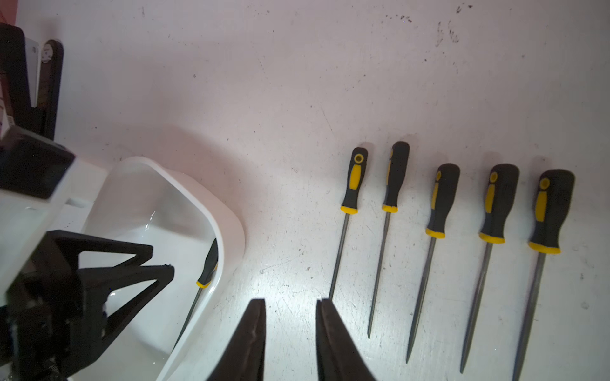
1. Sideways, where's the black-and-yellow handle at [505, 172] compared to the fingertips?
171 mm to the right.
2. Moving forward 200 mm along where it's aimed, does the hand stay short of the black-and-yellow handle at [505, 172]? True or false?
False.
